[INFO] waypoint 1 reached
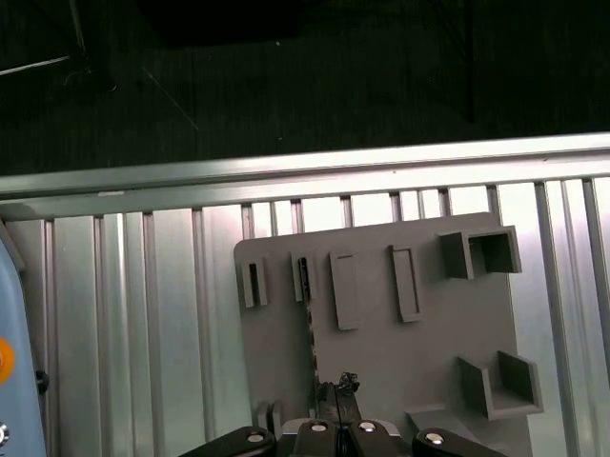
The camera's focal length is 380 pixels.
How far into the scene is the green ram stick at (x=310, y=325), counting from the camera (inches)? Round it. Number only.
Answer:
11
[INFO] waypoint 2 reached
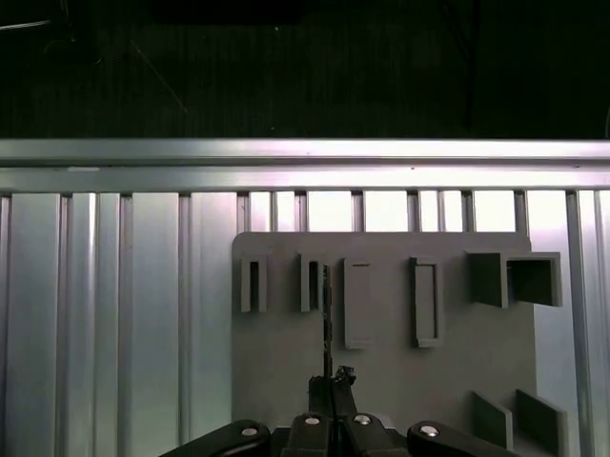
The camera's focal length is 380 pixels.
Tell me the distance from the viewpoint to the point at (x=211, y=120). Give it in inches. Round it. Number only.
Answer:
44
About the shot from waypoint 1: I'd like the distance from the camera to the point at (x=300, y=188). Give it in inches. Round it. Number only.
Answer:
12
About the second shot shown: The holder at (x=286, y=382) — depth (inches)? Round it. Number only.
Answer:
10
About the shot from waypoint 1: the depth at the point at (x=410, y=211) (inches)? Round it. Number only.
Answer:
12
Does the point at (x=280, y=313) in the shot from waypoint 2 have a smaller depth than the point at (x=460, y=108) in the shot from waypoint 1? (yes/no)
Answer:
Yes.
